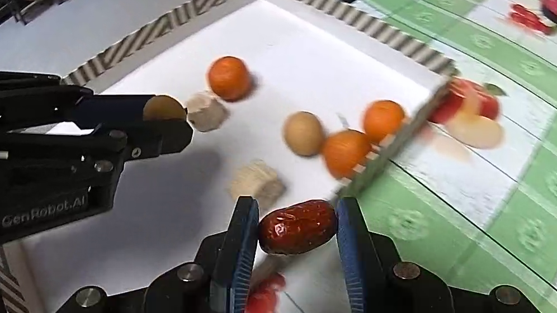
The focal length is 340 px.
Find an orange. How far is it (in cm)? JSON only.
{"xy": [228, 75], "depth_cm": 24.5}
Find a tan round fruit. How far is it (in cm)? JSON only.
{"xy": [302, 130], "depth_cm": 21.0}
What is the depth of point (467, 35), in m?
0.305
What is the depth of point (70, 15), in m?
2.418
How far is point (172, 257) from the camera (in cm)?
17.9
